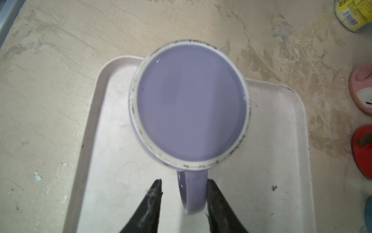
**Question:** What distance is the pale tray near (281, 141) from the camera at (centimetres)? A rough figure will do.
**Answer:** From where the picture was taken, the pale tray near (281, 141) is about 18 centimetres away.

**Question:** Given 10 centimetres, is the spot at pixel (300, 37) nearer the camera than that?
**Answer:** No

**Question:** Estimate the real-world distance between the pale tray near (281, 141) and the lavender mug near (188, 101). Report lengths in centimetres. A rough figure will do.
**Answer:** The lavender mug near (188, 101) lies at a distance from the pale tray near (281, 141) of about 17 centimetres.

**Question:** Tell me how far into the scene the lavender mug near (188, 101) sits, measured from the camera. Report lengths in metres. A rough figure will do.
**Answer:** Seen from the camera, the lavender mug near (188, 101) lies at a depth of 0.08 metres.

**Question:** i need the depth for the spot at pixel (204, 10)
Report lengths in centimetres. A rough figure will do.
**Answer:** From the viewpoint of this photo, the spot at pixel (204, 10) is 20 centimetres away.

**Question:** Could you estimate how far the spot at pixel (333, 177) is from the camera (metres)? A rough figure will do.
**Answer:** The range from the camera to the spot at pixel (333, 177) is 0.19 metres.

